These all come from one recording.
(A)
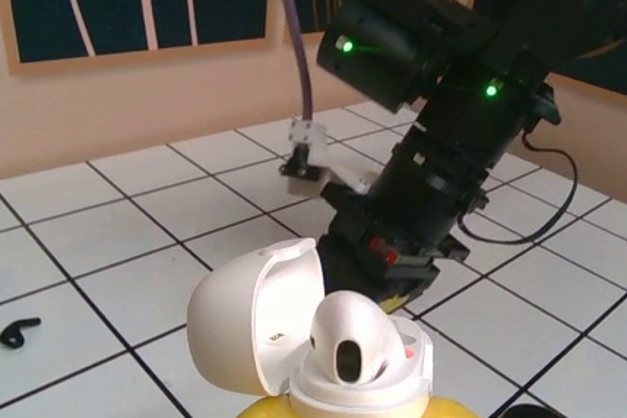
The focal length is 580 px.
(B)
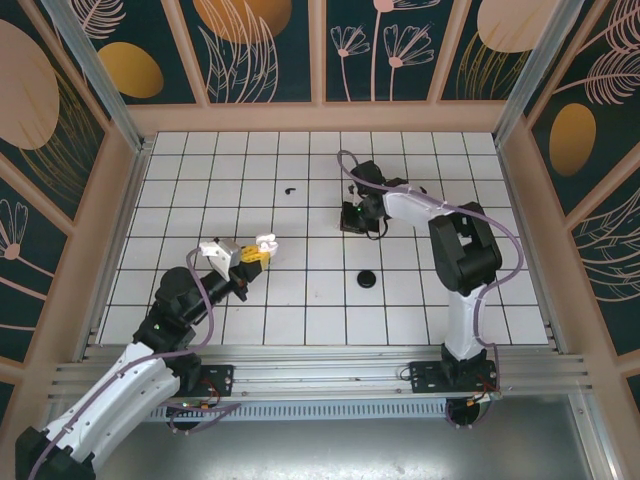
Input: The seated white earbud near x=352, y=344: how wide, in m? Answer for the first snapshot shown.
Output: around 0.013 metres
